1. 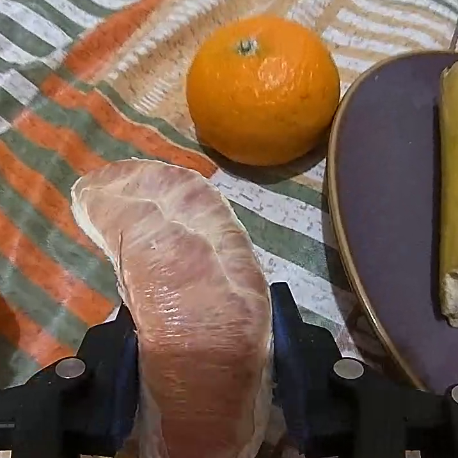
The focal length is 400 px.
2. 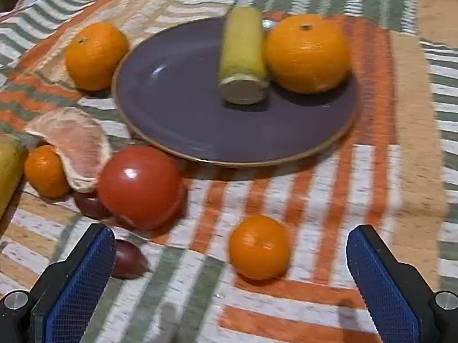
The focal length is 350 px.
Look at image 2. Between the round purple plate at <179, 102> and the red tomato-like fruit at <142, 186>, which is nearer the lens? The red tomato-like fruit is closer.
